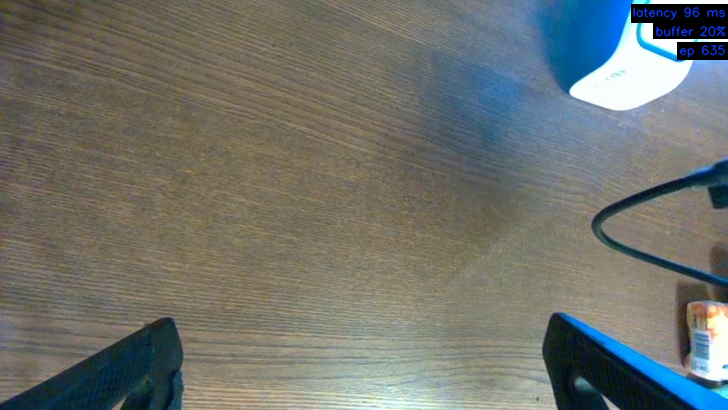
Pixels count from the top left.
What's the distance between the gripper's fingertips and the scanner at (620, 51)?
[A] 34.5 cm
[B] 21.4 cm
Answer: A
